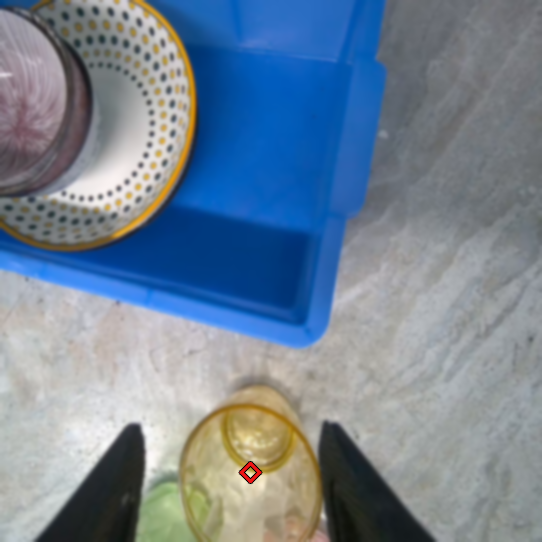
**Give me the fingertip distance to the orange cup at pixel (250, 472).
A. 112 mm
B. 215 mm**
B

